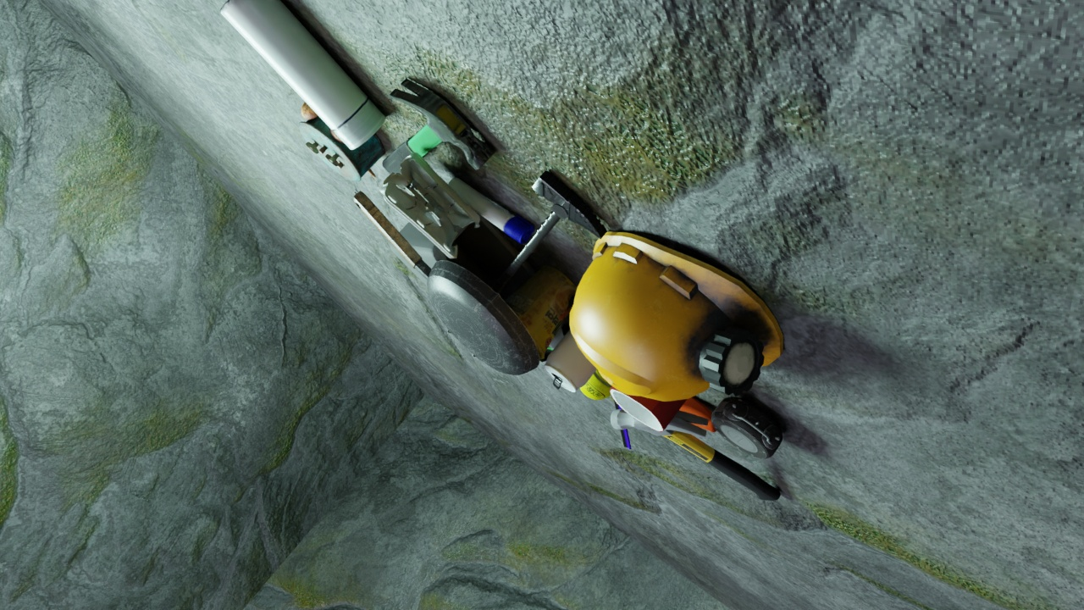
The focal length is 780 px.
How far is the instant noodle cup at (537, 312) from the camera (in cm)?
109.8
